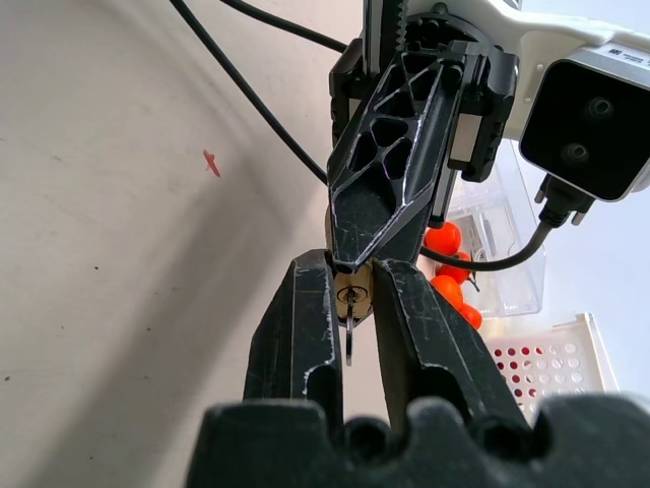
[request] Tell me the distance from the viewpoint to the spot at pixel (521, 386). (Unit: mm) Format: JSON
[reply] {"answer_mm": 453}
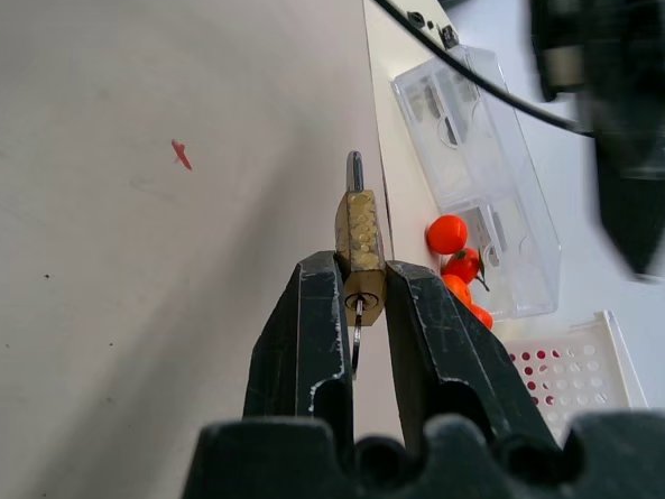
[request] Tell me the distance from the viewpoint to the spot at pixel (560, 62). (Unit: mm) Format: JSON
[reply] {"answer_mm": 158}
